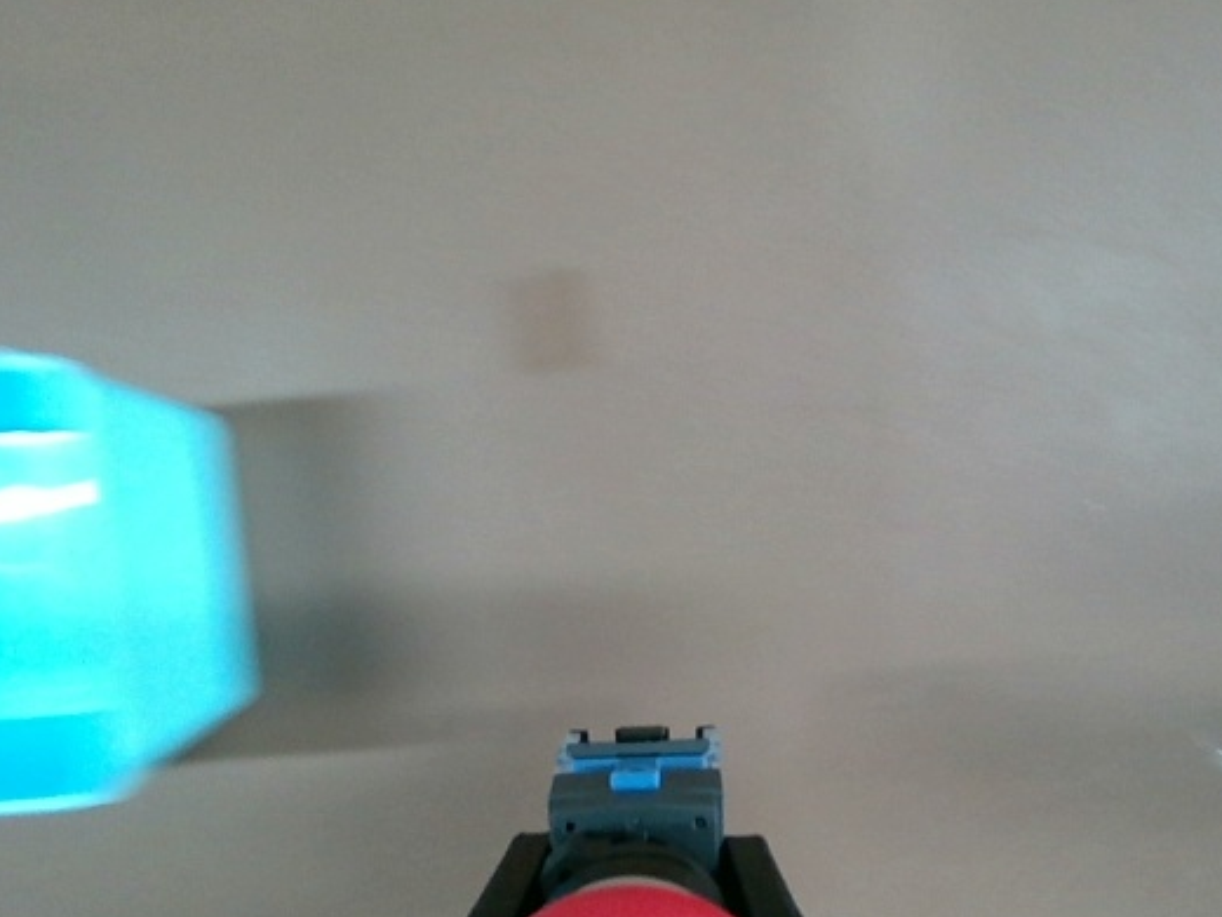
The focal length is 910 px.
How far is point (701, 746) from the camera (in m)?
0.172
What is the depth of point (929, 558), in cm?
27.6
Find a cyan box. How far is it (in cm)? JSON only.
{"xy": [78, 666], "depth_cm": 28.8}
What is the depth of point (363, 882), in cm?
29.0
